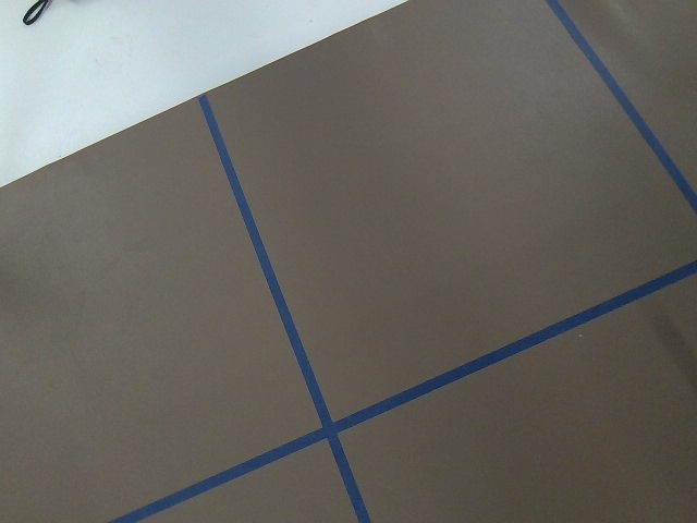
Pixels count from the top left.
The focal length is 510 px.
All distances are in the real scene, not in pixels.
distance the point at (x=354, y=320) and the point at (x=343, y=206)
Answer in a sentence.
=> The distance from the point at (x=354, y=320) to the point at (x=343, y=206) is 120 millimetres.
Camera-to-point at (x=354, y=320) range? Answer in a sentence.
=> The camera sees the point at (x=354, y=320) at a depth of 492 millimetres.
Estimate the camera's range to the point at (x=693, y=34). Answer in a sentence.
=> Measured from the camera, the point at (x=693, y=34) is 524 millimetres away.
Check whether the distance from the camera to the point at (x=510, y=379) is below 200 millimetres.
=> nope
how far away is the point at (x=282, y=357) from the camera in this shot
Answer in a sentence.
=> The depth of the point at (x=282, y=357) is 492 millimetres.
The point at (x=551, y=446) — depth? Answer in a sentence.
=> The point at (x=551, y=446) sits 439 millimetres from the camera.
